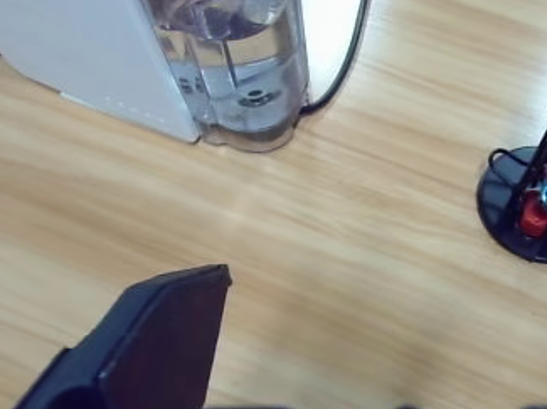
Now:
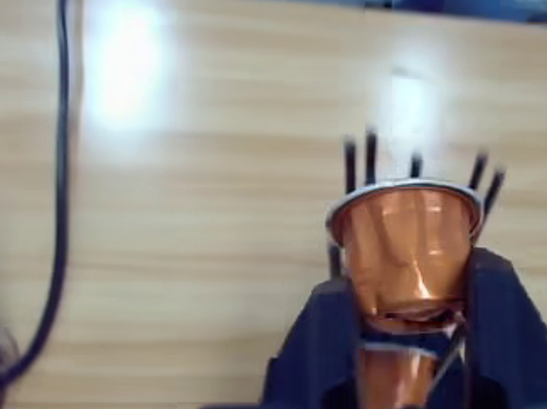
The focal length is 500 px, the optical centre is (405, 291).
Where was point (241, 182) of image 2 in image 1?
[481, 44]
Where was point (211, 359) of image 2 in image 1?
[431, 146]
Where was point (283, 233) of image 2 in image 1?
[502, 85]
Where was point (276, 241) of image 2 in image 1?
[496, 89]
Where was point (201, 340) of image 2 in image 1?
[427, 133]
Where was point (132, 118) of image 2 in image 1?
out of view
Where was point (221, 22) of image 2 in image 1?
out of view
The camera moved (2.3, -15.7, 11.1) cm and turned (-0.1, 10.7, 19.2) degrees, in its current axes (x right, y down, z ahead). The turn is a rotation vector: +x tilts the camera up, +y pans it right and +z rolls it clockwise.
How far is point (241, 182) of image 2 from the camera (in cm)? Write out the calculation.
Same point in image 1: (481, 44)
Lens distortion: small
Without the rotation = (481, 44) rotated by (0.1, -10.7, -19.2) degrees = (303, 46)
Disparity in y = 46 - 182 = -136 px
Pixels from centre = 46 - 291 = -245 px
Depth = (focal length * move down - pixels from centre * move ahead) / disparity = (500 * (-15.7) - (-245) * 11.1) / (-136) = (-7850 - (-2719.5)) / (-136) = -5130.5 / (-136) = 37.7 cm
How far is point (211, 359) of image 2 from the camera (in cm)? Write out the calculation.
Same point in image 1: (431, 146)
Lens distortion: small
Without the rotation = (431, 146) rotated by (0.1, -10.7, -19.2) degrees = (288, 158)
Disparity in y = 158 - 359 = -201 px
Pixels from centre = 158 - 291 = -133 px
Depth = (focal length * move down - pixels from centre * move ahead) / disparity = (500 * (-15.7) - (-133) * 11.1) / (-201) = (-7850 - (-1476.3)) / (-201) = -6373.7 / (-201) = 31.7 cm
